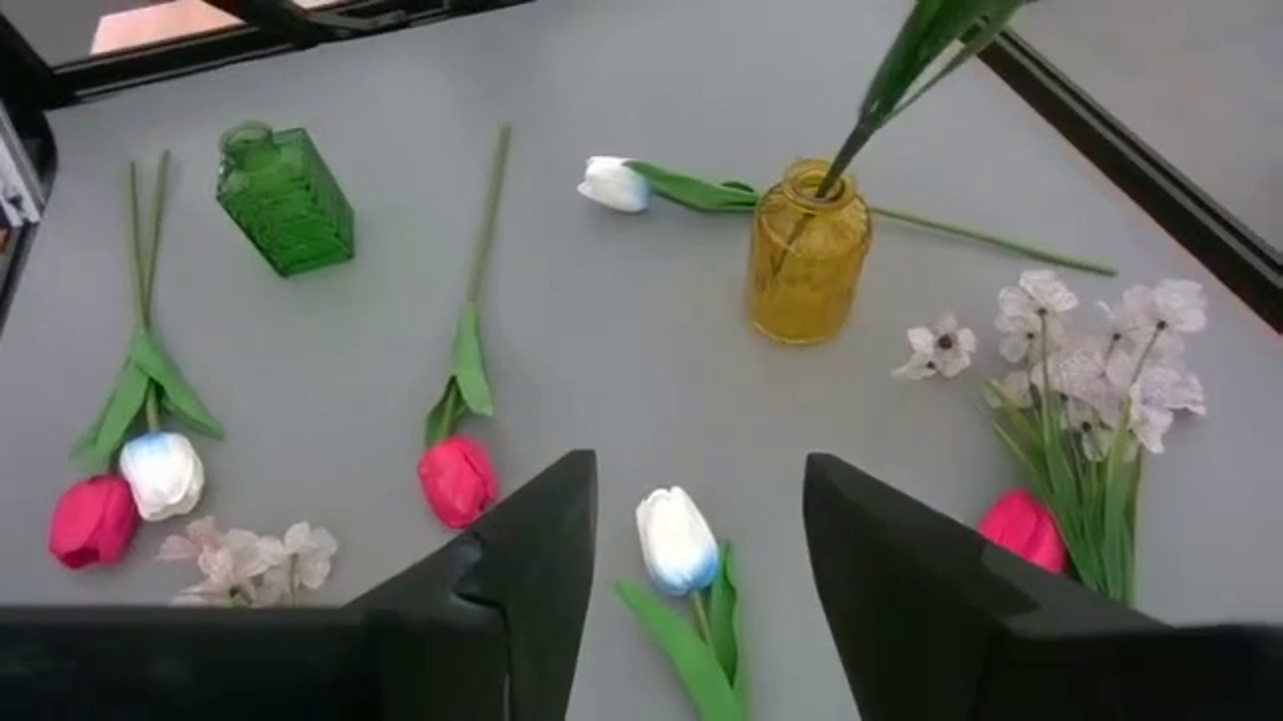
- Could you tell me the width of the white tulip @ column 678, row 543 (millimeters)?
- That'd be about 32 mm.
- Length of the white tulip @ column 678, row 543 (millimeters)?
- Around 47 mm long.
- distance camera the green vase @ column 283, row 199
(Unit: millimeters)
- The depth is 380 mm.
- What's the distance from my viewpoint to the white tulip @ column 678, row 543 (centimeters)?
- I'd estimate 28.6 cm.
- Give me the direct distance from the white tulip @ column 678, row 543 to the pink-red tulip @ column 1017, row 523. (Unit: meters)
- Straight line: 0.152 m.
